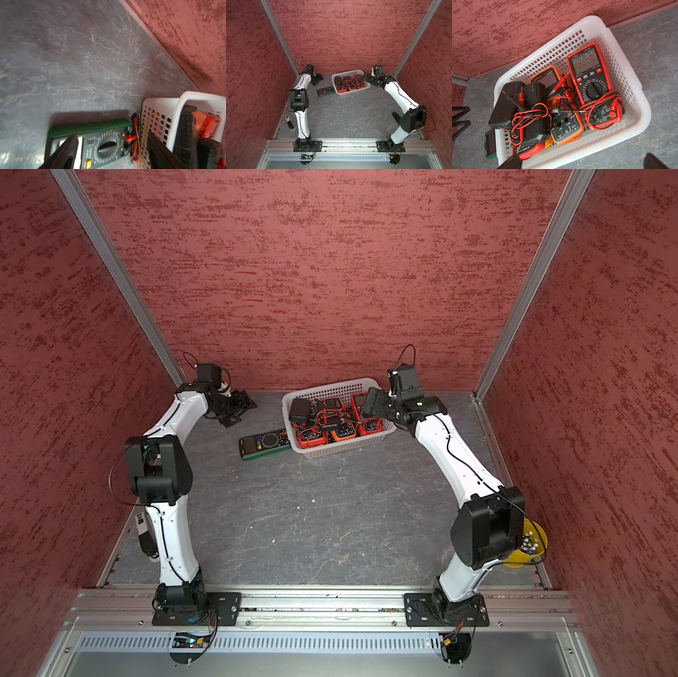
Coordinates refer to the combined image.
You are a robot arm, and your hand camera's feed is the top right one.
[request] Estimate the straight-line distance from the gripper tips to the basket near column 642, row 96.
[reply] Approximately 6.5 in
